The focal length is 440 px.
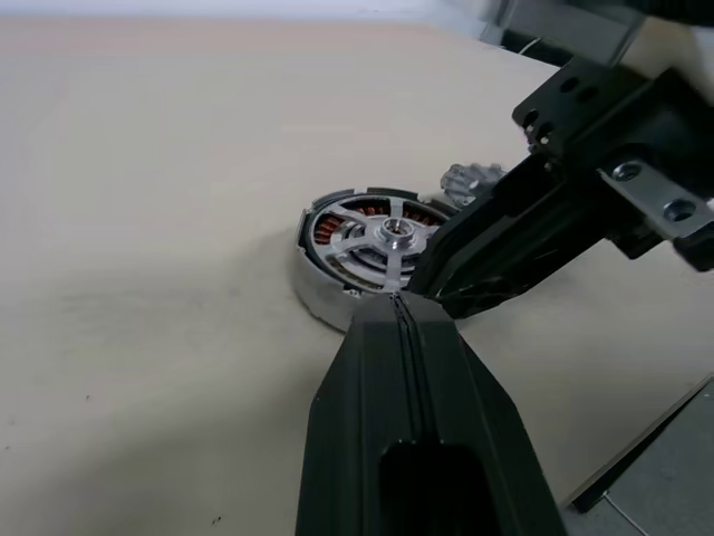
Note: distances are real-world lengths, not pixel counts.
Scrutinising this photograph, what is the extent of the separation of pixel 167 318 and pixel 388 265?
3.71 inches

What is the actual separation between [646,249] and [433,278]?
7.1 cm

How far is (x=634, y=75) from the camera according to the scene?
0.117 meters

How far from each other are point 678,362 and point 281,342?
184 mm

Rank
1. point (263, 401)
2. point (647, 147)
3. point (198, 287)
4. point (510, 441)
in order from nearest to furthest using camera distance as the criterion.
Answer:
point (510, 441)
point (647, 147)
point (263, 401)
point (198, 287)

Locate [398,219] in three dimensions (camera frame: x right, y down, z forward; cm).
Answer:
(2.0, -2.4, 21.2)

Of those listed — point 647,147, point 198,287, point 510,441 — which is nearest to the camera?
point 510,441

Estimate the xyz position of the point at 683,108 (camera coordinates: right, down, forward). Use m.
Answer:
(0.083, -0.041, 0.110)

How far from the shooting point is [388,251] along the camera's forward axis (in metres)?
0.196

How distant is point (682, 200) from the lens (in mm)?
113

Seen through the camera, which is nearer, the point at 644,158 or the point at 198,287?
the point at 644,158

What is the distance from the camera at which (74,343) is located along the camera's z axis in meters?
0.162

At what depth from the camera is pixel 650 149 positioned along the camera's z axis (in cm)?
11.5

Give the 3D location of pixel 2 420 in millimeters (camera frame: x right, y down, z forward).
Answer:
(-111, 47, 136)

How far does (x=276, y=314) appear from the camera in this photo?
0.192 metres

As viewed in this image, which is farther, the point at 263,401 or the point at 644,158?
the point at 263,401

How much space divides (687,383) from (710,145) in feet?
0.435

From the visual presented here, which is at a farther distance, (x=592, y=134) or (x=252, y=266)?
(x=252, y=266)

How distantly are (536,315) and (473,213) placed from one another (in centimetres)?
8.4

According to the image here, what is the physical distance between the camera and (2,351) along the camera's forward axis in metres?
0.155

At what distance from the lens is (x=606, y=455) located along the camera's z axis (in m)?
0.159

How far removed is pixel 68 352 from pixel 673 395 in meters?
0.245

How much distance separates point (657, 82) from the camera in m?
0.111
